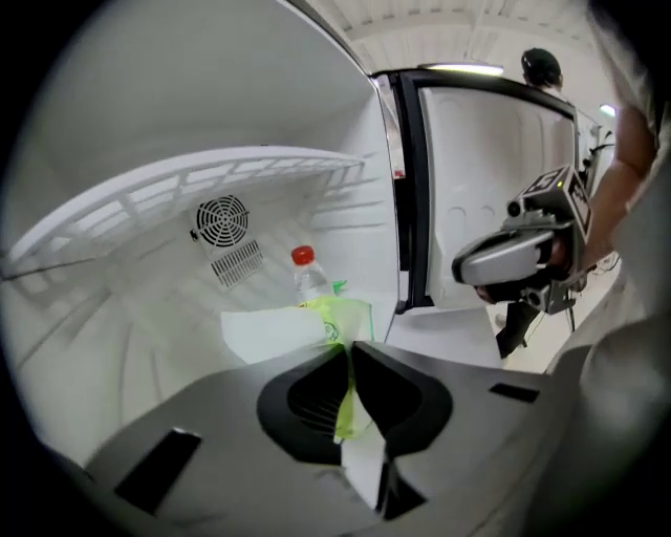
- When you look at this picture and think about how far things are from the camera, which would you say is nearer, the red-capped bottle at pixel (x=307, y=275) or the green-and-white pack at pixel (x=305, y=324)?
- Looks like the green-and-white pack.
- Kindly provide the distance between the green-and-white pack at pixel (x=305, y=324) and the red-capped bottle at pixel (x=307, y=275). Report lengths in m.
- 0.132 m
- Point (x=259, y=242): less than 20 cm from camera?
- nope
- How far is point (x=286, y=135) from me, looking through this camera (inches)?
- That's 9.8 in.
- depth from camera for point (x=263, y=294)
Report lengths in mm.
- Maybe 290 mm.
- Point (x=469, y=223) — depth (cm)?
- Close to 24.8 cm.
